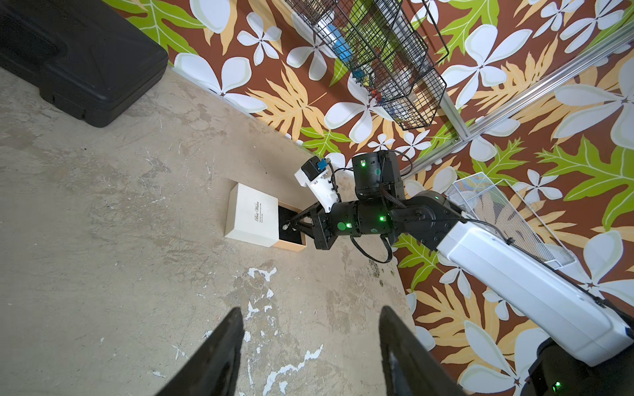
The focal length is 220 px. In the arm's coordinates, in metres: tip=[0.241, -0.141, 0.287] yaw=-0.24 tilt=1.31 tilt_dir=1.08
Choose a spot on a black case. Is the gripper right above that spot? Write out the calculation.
Black case: pixel (71, 47)
Where the gripper would land: (141, 377)
Offset right in the image ≈ -0.240 m
Offset up in the image ≈ 0.305 m
Image right, in the arm's axes = (cos(yaw), sin(yaw)) = (cos(-0.24), sin(-0.24)) = (0.971, -0.238)
Image up, in the arm's axes = (-sin(yaw), cos(yaw)) = (0.238, 0.971)
Move = offset right × image right + offset up × image up = -0.240 × (0.971, -0.238) + 0.305 × (0.238, 0.971) = (-0.160, 0.353) m
Target = tip + move = (0.241, -0.141) + (-0.160, 0.353) = (0.081, 0.212) m
Length of the move = √((-0.160)² + 0.353²) = 0.388 m
Lined up (within 0.02 m)? 0.388 ≥ 0.02, so no
